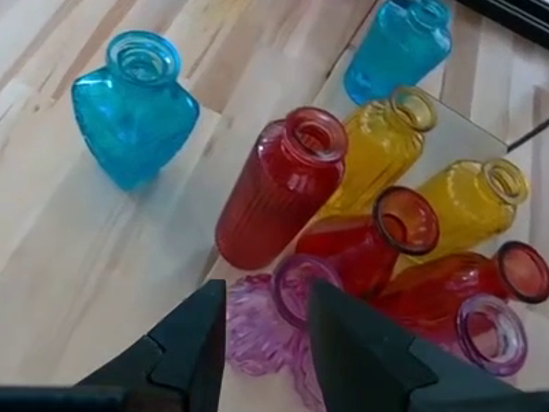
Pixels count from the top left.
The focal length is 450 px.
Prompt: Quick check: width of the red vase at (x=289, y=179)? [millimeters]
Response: 50 mm

